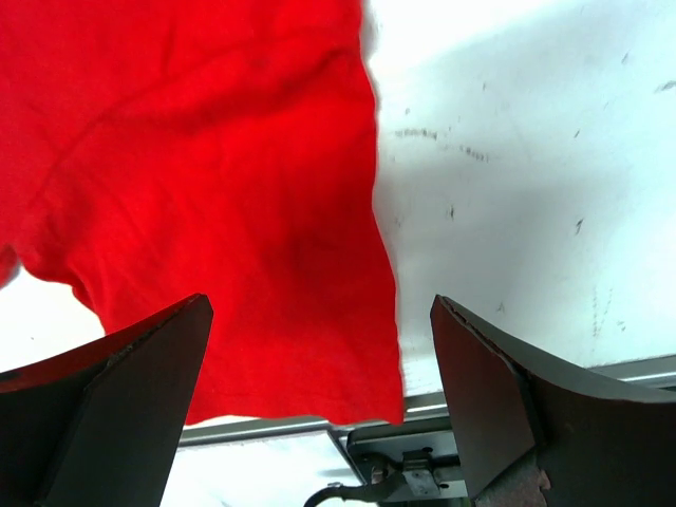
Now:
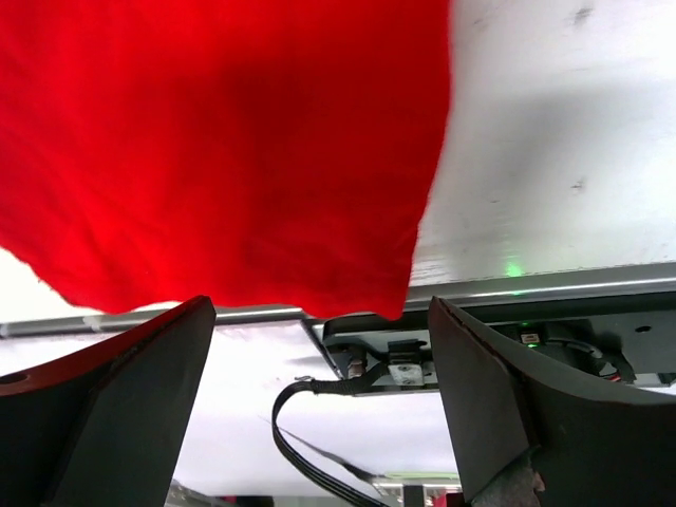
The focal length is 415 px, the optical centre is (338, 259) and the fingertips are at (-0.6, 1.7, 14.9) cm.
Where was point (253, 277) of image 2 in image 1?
[287, 391]
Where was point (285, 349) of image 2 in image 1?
[318, 459]
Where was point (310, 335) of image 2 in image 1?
[337, 446]
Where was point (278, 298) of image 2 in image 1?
[306, 408]
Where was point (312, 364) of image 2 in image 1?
[341, 476]
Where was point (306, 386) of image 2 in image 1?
[336, 492]
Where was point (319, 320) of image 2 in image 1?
[342, 430]
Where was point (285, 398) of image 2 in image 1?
[317, 502]
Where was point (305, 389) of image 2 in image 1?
[335, 495]
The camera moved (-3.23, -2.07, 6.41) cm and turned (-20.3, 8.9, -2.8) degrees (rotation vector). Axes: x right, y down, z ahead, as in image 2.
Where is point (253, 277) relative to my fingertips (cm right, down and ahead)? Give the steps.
Match in image 1: (287, 391)
Lens distortion: small
Corrected for the turn = (287, 391) rotated by (20.3, -8.9, 2.8) degrees = (220, 237)
Shift in y = 237 - 277 = -40 px
Pixels from centre = 237 - 259 = -22 px
Depth = (focal length × move down - pixels from centre × move ahead) / shift = (415 × (-2.07) - (-22) × 6.41) / (-40) = (-859.05 - (-141.02)) / (-40) = -718.03 / (-40) = 18.0 cm
Right of the camera = (x - centre x) × depth / focal length = (253 - 338) × 18.0 / 415 = -3.7 cm
Down from the camera = (y - centre y) × depth / focal length = (277 - 259) × 18.0 / 415 = 0.8 cm
From the fingertips = (right, down, depth) - fingertips = (-3.7, 0.8, 18.0) - (-0.6, 1.7, 14.9) = (-3.1, -0.9, 3.1) cm
Between the fingers? no
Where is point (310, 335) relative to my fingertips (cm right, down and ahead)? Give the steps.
Match in image 1: (337, 446)
Lens distortion: small
Corrected for the turn = (337, 446) rotated by (20.3, -8.9, 2.8) degrees = (269, 287)
Shift in y = 287 - 335 = -48 px
Pixels from centre = 287 - 259 = 28 px
Depth = (focal length × move down - pixels from centre × move ahead) / shift = (415 × (-2.07) - 28 × 6.41) / (-48) = (-859.05 - 179.48) / (-48) = -1038.53 / (-48) = 21.6 cm
Right of the camera = (x - centre x) × depth / focal length = (310 - 338) × 21.6 / 415 = -1.5 cm
Down from the camera = (y - centre y) × depth / focal length = (335 - 259) × 21.6 / 415 = 4.0 cm
From the fingertips = (right, down, depth) - fingertips = (-1.5, 4.0, 21.6) - (-0.6, 1.7, 14.9) = (-0.9, 2.3, 6.7) cm
Between the fingers? no
